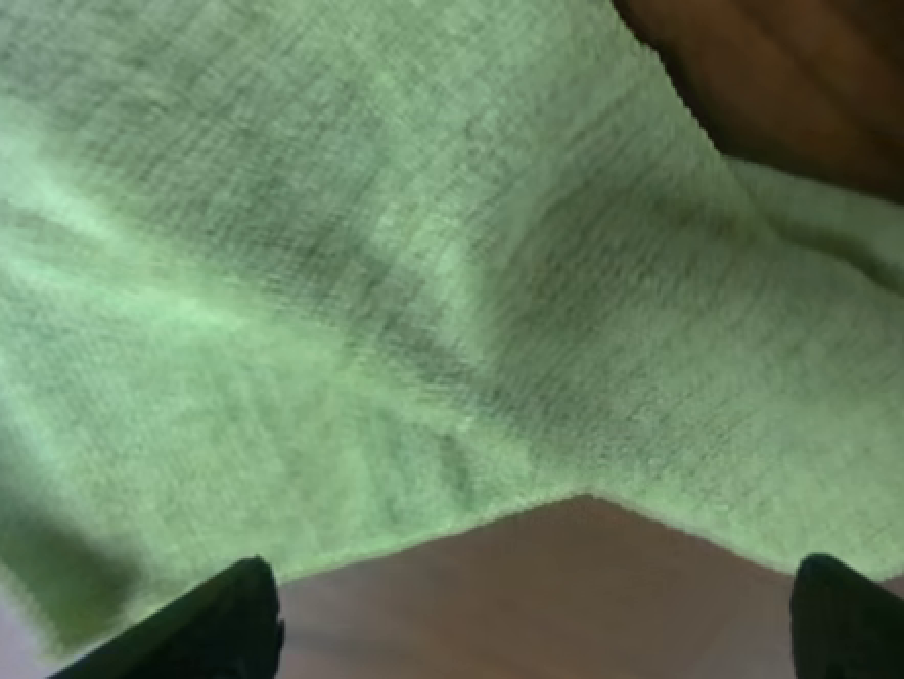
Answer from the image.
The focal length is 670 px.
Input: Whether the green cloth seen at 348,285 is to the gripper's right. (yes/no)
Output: No
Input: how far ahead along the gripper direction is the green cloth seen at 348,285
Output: 8.4 cm
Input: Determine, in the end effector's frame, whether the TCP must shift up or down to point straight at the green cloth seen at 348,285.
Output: Up
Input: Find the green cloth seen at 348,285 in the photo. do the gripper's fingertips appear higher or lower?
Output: Lower
